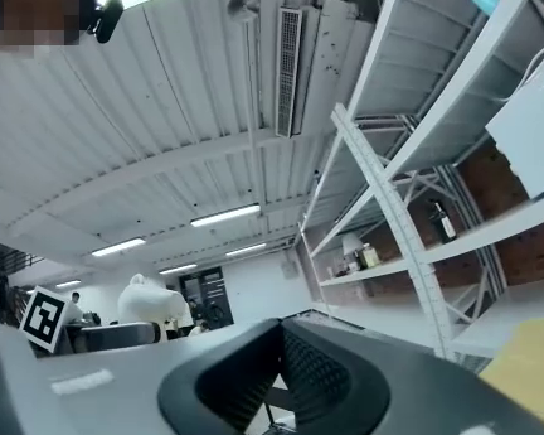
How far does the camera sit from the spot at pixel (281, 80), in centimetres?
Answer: 143.4 centimetres
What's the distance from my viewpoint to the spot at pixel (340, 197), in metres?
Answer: 2.003 metres
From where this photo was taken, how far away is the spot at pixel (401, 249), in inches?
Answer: 30.4 inches
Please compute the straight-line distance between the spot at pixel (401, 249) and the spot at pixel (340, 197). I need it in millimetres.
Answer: 1293 millimetres
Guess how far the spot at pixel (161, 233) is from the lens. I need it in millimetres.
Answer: 3776 millimetres
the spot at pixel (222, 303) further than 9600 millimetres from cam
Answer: No
